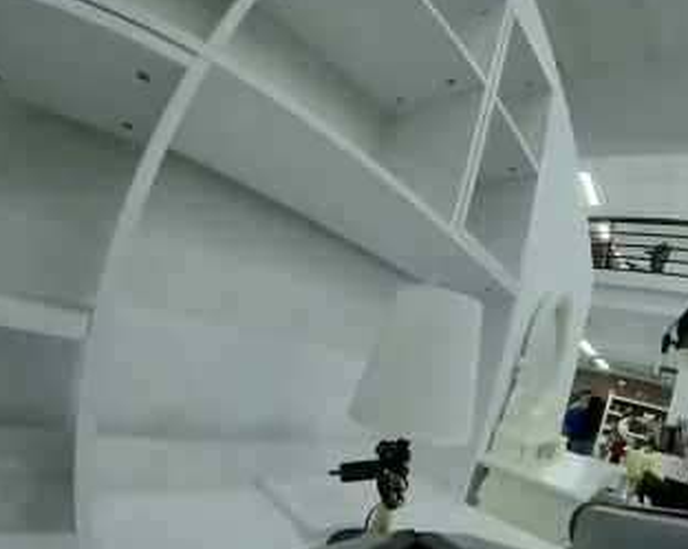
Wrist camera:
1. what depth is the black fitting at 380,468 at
37 centimetres
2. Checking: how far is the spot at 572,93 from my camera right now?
421 centimetres
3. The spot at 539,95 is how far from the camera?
84 centimetres
